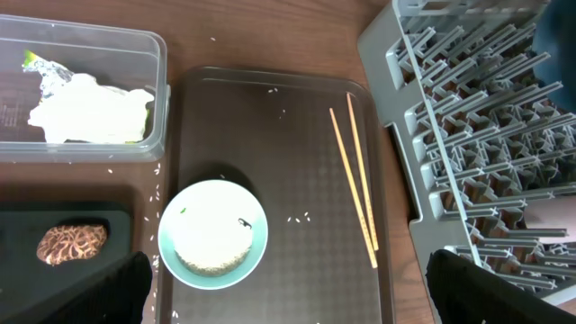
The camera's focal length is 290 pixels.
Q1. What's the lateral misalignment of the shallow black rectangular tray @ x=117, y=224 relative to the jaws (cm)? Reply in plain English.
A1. For the fingers to line up with the shallow black rectangular tray @ x=117, y=224, the hand should shift 20.4 centimetres left.

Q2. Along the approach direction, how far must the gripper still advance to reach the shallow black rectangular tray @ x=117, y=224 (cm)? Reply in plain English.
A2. Looking down the gripper's axis, the fingertips are behind the shallow black rectangular tray @ x=117, y=224 by 20.4 centimetres.

